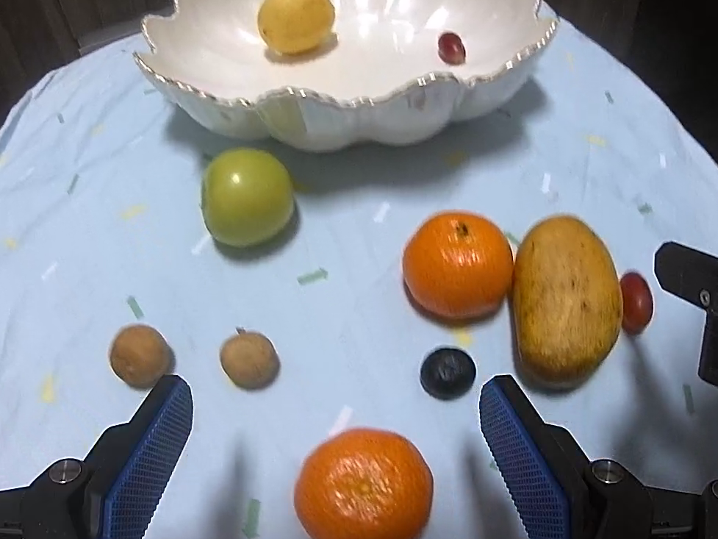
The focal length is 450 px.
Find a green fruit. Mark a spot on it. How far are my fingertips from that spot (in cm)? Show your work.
Where the fingertips would meet: pixel (335, 380), depth ≈ 13.1 cm
Green fruit: pixel (247, 207), depth ≈ 19.9 cm
Ahead = object depth - fingertip depth = 19.9 - 13.1 = 6.8 cm
Right of the fingertips ≈ -3.9 cm
Down from the fingertips ≈ -5.9 cm
Distance = √(ahead² + right² + down²) = √(6.8² + (-3.9)² + (-5.9)²) = 9.8 cm
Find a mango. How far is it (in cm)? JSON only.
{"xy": [565, 299], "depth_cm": 15.7}
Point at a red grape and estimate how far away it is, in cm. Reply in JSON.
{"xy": [451, 47], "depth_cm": 30.0}
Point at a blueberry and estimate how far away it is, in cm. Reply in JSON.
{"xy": [447, 370], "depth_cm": 16.6}
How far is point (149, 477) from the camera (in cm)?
8.2
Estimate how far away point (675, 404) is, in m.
0.15
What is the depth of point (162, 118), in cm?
30.3
